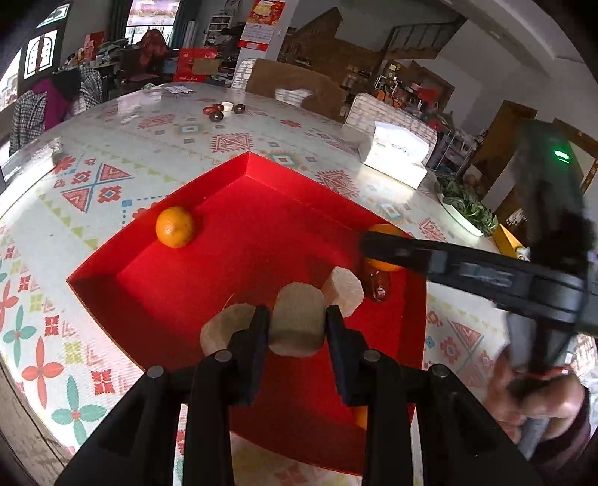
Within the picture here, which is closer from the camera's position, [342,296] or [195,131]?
[342,296]

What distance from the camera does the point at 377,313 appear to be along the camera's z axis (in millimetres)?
191

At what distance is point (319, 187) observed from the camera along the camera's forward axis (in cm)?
24.1

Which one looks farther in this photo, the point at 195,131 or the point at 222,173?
the point at 195,131

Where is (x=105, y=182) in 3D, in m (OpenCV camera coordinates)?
(-0.229, -0.082, 0.193)

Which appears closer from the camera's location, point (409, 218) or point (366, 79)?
point (409, 218)

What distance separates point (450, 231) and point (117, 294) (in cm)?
49.5

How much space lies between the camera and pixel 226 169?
224mm

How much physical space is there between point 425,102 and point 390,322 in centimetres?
331.0

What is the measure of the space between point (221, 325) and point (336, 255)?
5.45 inches

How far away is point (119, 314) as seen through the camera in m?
0.119

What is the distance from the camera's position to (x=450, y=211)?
1.411ft

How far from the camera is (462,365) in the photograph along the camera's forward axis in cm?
18.0

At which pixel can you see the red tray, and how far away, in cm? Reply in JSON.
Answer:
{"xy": [257, 224], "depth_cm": 21.9}

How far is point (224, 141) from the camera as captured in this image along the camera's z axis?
327 millimetres

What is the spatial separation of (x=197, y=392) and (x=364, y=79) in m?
3.827

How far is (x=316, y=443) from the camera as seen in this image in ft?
0.352

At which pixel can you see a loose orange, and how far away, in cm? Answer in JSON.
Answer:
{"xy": [174, 227], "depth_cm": 15.3}

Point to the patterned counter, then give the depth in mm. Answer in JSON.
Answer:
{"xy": [112, 161], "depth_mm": 221}

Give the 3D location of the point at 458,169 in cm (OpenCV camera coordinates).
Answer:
(275.0, -142.3, 306.4)

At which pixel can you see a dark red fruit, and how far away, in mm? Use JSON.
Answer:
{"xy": [378, 285], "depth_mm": 187}
